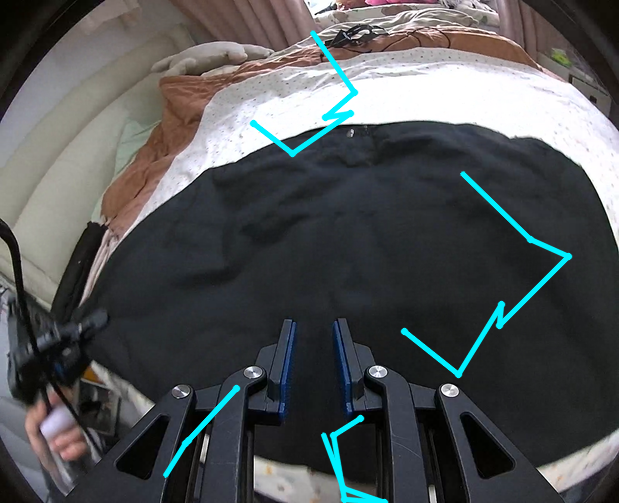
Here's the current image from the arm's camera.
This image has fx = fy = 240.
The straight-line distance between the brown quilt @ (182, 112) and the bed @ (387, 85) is 29.6 inches.
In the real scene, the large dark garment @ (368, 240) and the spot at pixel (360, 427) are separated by 5.5 inches, point to point.
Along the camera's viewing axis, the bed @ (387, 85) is 15.0 inches out.
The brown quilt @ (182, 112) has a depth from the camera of 26.7 inches.
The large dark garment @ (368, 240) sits 7.5 inches from the camera.
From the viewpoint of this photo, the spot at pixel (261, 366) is 3.1 inches away.
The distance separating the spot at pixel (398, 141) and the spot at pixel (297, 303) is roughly 8.7 inches.
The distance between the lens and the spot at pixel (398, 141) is 9.8 inches.
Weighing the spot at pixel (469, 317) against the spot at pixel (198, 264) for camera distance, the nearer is the spot at pixel (469, 317).
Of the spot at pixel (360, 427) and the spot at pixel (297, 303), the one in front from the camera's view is the spot at pixel (360, 427).
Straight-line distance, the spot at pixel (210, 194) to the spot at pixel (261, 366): 12.4 inches.
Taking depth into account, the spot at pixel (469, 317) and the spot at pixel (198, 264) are 10.7 inches apart.
